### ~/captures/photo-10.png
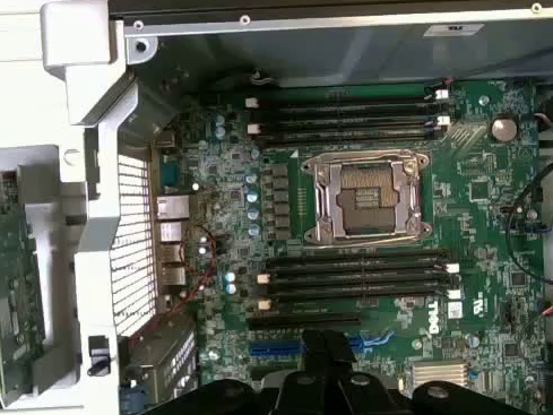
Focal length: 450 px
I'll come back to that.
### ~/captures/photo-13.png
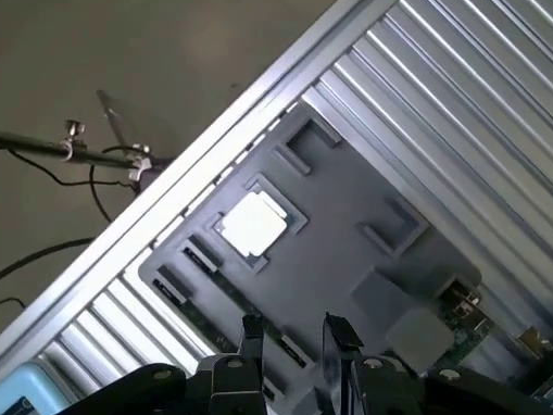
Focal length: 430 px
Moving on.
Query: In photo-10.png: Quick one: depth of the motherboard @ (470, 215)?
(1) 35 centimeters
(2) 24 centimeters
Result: 1
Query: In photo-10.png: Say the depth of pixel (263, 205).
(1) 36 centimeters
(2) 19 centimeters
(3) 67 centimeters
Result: 1
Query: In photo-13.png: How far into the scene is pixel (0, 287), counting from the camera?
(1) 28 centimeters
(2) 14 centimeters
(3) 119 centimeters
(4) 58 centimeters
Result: 3
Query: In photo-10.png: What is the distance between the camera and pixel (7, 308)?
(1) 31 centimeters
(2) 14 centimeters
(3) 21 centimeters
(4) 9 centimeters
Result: 1
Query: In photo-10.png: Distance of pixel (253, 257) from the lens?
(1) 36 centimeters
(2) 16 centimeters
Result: 1
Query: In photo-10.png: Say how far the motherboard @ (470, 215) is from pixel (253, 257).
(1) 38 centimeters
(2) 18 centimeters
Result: 2
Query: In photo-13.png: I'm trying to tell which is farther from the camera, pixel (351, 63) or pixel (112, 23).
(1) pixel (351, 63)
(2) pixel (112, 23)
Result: 2
